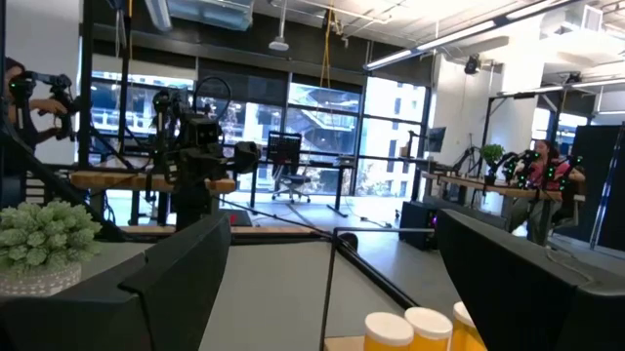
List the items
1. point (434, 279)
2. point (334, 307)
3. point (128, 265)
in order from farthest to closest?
point (434, 279)
point (334, 307)
point (128, 265)

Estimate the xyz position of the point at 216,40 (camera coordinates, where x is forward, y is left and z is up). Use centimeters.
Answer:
(400.9, 119.2, 169.8)

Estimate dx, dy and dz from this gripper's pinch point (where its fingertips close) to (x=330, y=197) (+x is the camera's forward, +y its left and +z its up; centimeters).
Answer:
(411.8, -24.9, -27.9)

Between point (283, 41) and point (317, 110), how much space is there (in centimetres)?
100.6

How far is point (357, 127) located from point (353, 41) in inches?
47.01

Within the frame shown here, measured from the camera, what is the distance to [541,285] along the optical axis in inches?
2.64

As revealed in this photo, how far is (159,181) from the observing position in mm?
1755

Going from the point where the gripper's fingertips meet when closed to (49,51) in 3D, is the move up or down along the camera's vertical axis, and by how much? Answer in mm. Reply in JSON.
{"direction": "up", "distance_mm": 1127}

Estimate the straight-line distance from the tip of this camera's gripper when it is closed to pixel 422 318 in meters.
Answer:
0.264

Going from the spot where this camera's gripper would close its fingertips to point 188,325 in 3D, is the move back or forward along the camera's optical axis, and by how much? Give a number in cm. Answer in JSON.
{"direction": "back", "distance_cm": 3.1}

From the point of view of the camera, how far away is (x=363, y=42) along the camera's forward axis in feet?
14.648

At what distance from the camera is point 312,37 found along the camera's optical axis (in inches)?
169.65

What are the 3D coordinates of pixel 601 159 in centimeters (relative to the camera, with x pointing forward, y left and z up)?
(373.6, -343.4, 18.3)

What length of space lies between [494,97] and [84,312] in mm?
4977

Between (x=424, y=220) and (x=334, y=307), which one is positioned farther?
(x=424, y=220)

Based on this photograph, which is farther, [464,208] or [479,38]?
[479,38]

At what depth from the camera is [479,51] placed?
4.247 m

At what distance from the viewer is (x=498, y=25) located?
332.4cm

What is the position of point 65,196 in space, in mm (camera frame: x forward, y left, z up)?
(651, 505, -45)

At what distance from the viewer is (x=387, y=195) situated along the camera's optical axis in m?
4.579

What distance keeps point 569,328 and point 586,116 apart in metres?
5.720

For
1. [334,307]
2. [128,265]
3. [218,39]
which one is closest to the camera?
[128,265]

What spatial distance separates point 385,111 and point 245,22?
2.188m

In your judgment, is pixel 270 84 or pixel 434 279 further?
pixel 270 84

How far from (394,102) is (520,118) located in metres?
1.651

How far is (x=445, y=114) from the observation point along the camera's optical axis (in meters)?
4.367

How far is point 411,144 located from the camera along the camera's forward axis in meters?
4.392
